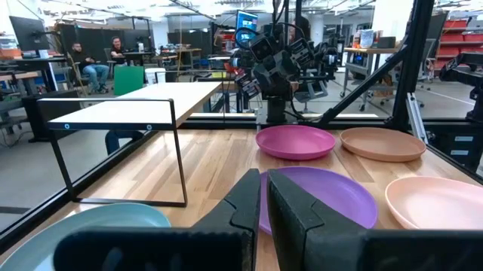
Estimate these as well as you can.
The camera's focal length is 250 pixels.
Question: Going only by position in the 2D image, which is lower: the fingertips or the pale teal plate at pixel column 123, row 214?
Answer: In the 2D image, the pale teal plate at pixel column 123, row 214 appears lower than the fingertips.

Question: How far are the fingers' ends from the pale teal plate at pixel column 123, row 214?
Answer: The gap between the jaw tips and the pale teal plate at pixel column 123, row 214 is about 342 mm.

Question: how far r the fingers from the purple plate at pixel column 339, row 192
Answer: Distance from the claw tips to the purple plate at pixel column 339, row 192 is estimated at 353 mm.

